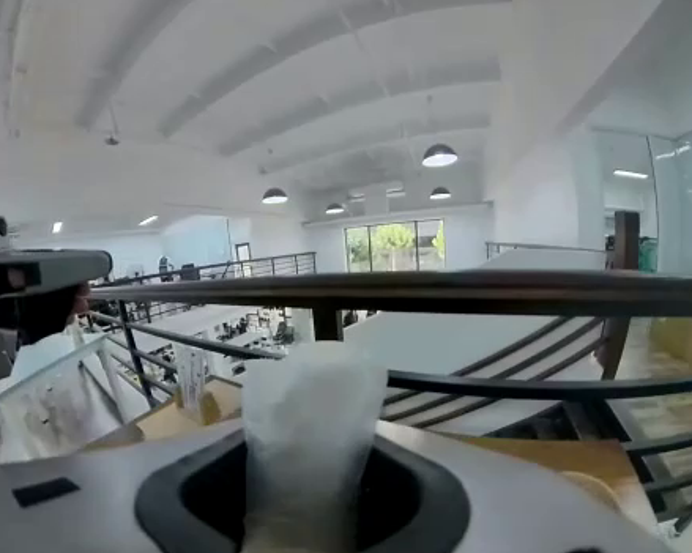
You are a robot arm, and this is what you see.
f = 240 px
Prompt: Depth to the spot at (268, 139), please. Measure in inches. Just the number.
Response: 165.4

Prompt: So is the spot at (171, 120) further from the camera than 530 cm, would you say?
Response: no

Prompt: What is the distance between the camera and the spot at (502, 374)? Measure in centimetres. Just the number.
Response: 147.5

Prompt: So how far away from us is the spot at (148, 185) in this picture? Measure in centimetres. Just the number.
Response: 356.2

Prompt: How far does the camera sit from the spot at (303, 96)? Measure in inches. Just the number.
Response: 136.4

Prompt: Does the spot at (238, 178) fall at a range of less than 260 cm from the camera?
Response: no

